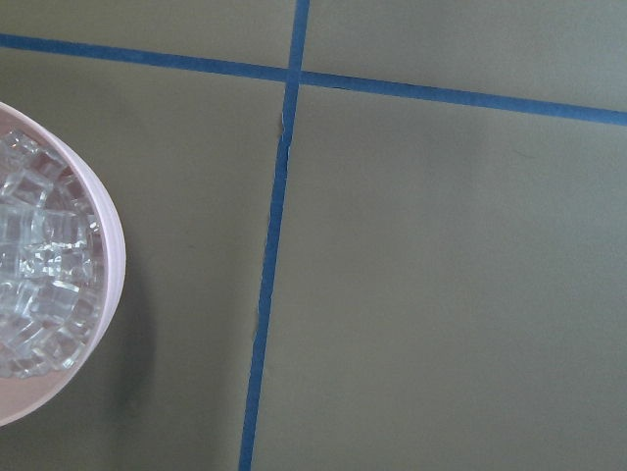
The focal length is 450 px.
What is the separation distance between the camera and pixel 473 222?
0.35 meters

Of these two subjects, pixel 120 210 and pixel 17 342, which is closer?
pixel 17 342

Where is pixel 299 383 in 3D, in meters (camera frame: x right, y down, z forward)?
(-0.012, 0.118, 0.359)

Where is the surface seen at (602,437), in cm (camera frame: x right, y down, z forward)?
(23.2, 16.3, 36.2)

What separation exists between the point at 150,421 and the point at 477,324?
0.27 metres

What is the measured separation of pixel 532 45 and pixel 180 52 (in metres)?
0.27

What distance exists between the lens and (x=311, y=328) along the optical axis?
0.36m

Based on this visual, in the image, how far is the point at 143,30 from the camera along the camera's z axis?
0.34 m

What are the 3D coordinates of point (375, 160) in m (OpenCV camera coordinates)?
(0.047, -0.057, 0.349)

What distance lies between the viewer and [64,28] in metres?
0.34

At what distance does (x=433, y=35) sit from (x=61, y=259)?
12.18 inches

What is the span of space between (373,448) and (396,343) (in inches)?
3.42

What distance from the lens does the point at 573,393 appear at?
36.0 centimetres

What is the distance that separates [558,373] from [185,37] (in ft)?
1.28

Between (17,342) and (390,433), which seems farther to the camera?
(390,433)

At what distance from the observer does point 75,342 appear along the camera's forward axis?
0.30 meters

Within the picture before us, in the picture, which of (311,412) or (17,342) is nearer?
(17,342)

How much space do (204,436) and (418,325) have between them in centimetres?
19.2

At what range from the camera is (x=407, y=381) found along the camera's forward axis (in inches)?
14.14

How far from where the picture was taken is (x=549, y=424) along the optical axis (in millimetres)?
361

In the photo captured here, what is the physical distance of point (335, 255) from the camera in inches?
13.92
